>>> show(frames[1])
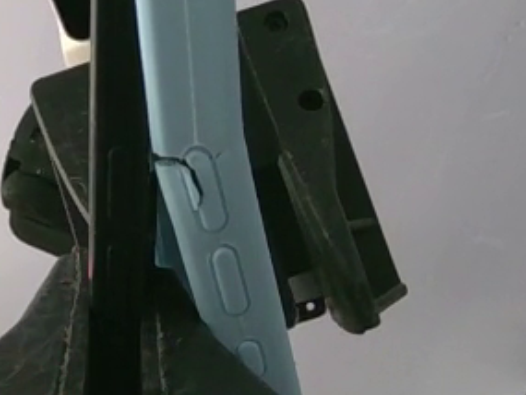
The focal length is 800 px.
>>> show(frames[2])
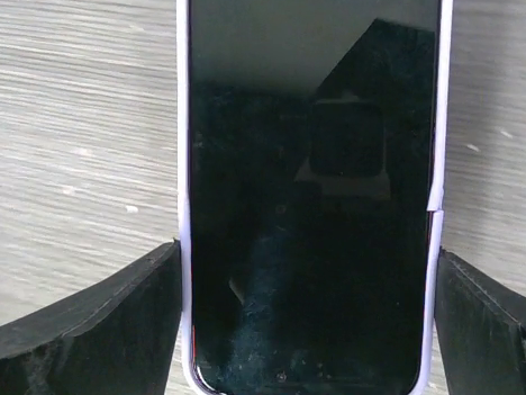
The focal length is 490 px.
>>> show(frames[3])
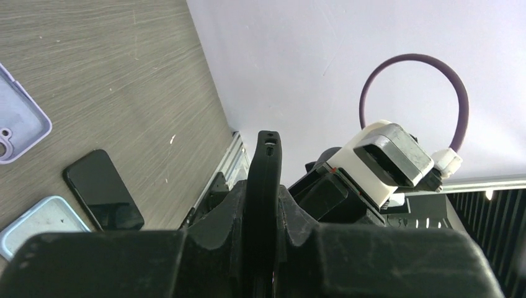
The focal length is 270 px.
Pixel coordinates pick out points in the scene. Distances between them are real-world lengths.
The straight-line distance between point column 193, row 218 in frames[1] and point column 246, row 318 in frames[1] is 1.7 cm.
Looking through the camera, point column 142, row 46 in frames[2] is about 20.2 cm away.
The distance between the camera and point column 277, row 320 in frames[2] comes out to 13.6 cm.
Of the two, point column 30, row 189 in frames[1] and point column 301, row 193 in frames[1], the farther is point column 30, row 189 in frames[1].
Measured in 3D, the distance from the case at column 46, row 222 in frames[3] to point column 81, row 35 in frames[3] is 26.3 cm.
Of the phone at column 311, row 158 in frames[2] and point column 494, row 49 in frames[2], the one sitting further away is point column 494, row 49 in frames[2].
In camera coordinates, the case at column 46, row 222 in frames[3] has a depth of 30.9 cm.
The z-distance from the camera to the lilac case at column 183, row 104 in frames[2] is 12.9 cm.
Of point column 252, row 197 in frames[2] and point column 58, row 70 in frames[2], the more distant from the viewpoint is point column 58, row 70 in frames[2].
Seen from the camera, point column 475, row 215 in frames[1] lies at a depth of 77.0 cm.
